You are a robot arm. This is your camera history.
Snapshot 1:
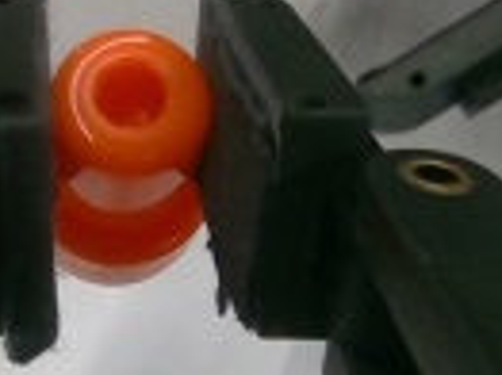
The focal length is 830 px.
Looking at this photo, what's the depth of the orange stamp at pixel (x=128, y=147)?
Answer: I'd estimate 100 mm.
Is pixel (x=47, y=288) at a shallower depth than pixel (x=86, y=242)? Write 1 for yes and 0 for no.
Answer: 1
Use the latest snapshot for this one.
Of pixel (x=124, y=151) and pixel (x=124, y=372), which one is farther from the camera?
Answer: Pixel (x=124, y=372) is the farther one.
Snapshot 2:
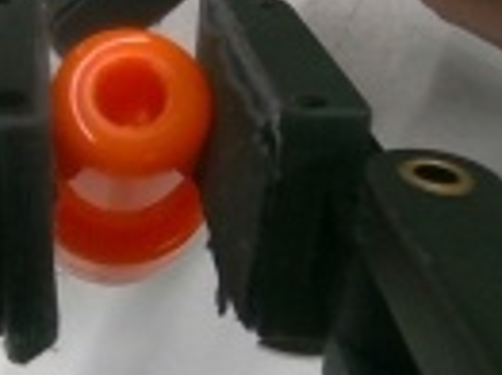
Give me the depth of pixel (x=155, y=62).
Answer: It's about 104 mm away.
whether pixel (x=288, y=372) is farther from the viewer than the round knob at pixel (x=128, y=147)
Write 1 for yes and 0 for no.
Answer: 1
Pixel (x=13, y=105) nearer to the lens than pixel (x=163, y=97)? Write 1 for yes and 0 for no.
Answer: 1
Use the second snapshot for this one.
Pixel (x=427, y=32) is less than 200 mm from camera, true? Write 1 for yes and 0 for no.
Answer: 0
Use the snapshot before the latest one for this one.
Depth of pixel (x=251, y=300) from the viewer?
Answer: 92 mm from the camera.
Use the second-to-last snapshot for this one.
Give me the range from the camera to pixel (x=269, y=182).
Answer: Roughly 87 mm from the viewpoint.
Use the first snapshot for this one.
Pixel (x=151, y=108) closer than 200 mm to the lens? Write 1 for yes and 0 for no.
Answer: 1
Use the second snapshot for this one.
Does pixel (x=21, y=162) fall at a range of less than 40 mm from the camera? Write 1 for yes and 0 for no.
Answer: 0
